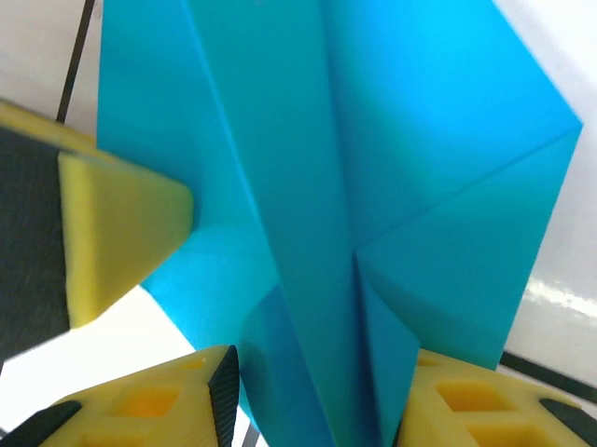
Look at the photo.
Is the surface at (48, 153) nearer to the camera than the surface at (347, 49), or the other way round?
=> the surface at (48, 153)
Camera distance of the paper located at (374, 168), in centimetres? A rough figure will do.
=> around 9 centimeters
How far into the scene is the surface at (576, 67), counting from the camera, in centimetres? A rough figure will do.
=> around 8 centimeters
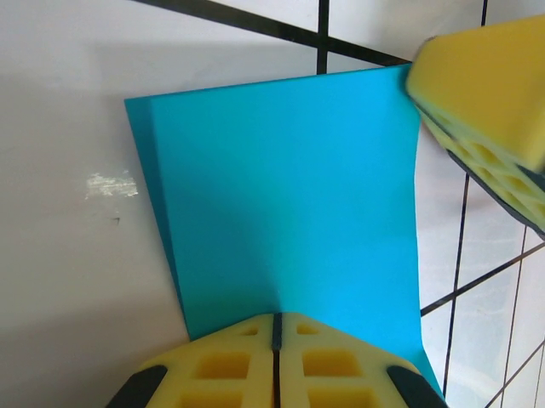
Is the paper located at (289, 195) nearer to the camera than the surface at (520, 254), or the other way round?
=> the paper located at (289, 195)
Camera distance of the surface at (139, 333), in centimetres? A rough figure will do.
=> around 7 centimeters
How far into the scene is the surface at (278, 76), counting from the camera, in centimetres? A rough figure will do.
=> around 8 centimeters
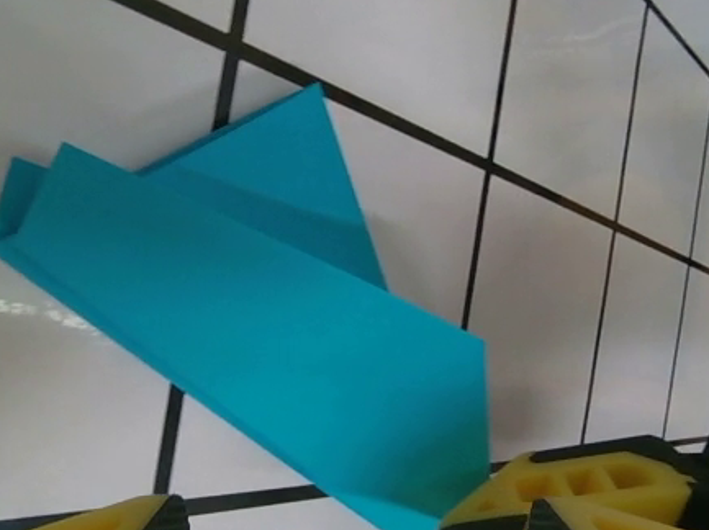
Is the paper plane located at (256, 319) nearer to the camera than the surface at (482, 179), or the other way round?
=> the paper plane located at (256, 319)
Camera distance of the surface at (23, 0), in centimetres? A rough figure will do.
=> around 11 centimeters
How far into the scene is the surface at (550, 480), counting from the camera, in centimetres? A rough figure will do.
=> around 16 centimeters
